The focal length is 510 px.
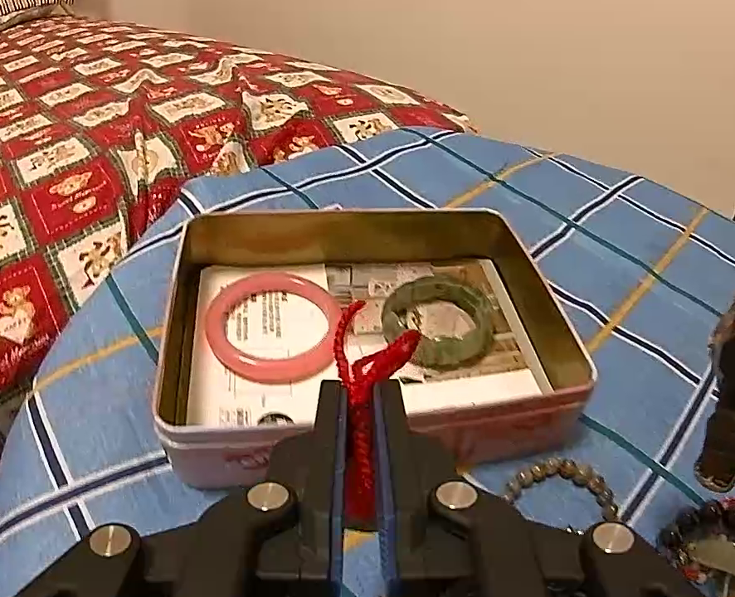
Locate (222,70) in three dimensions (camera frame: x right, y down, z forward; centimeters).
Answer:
(-20.5, -32.1, 65.3)

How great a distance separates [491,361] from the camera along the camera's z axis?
280 mm

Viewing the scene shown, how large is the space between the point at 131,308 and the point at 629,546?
0.286 meters

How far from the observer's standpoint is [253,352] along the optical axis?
0.271 m

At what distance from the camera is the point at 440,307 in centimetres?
30.9

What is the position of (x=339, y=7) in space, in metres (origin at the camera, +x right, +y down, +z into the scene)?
(-0.090, -0.988, 1.539)

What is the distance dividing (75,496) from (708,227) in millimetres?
501

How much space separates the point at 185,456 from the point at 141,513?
0.127ft

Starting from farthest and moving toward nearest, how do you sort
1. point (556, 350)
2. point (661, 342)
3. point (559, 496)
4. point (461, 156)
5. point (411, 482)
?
1. point (461, 156)
2. point (661, 342)
3. point (556, 350)
4. point (559, 496)
5. point (411, 482)

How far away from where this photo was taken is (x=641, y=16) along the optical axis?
3.222ft

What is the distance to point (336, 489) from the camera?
0.281 feet

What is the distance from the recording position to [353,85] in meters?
0.632

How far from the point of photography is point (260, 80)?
615mm

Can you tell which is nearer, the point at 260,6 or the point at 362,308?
the point at 362,308

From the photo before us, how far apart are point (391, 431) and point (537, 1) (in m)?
1.388

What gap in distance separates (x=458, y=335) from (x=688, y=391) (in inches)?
5.92

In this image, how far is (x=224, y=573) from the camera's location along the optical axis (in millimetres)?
64

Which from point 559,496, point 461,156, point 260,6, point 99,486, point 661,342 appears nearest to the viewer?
point 99,486

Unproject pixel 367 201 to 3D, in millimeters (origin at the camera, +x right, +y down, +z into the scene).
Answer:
(0, -75, 388)

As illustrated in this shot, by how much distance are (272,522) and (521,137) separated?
1.485 meters

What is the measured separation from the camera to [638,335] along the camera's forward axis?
298mm

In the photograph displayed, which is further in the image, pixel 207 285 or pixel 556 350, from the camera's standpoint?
pixel 207 285

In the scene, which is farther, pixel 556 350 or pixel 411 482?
pixel 556 350
